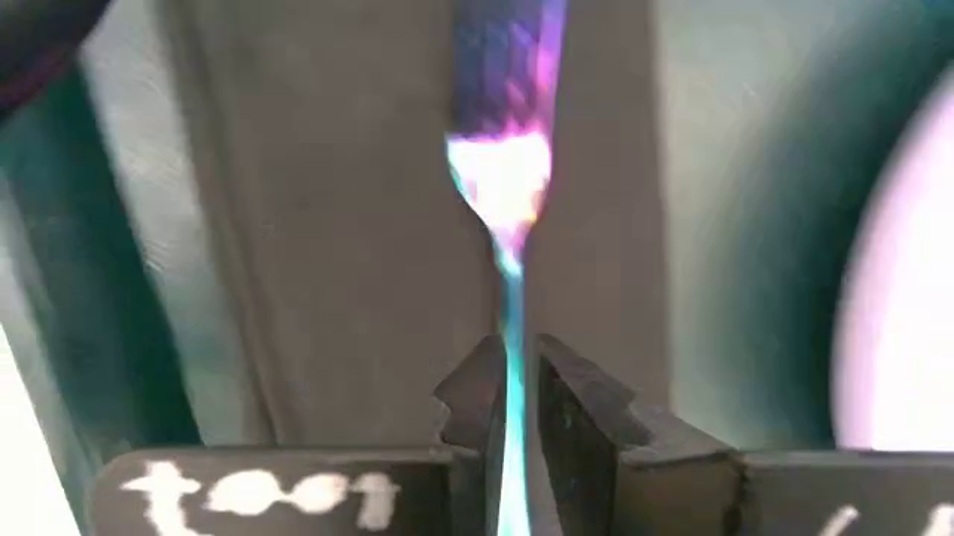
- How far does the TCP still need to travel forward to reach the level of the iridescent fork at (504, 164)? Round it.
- 2 centimeters
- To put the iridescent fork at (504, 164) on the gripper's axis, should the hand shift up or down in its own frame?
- up
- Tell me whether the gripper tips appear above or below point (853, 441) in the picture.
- above
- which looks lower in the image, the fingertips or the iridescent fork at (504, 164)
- the fingertips
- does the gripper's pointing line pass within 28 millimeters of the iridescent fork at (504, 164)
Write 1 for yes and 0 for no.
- 0
